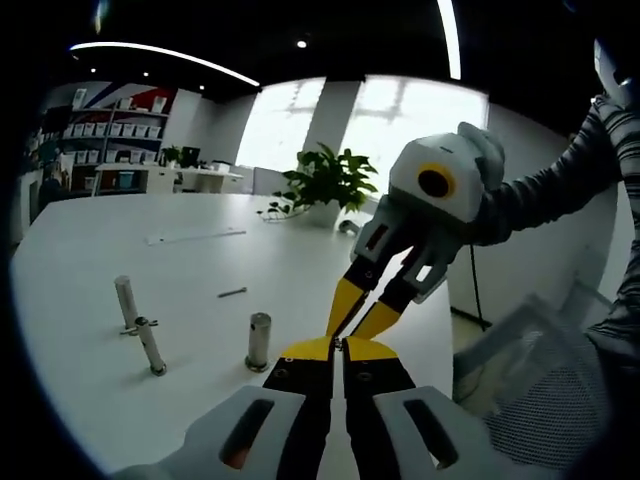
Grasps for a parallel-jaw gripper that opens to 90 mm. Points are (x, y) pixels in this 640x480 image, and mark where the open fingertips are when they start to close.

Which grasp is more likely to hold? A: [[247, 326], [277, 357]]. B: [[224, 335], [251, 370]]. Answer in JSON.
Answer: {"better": "A", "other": "slips"}

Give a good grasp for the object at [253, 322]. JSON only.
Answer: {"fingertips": [[237, 339], [279, 346]]}

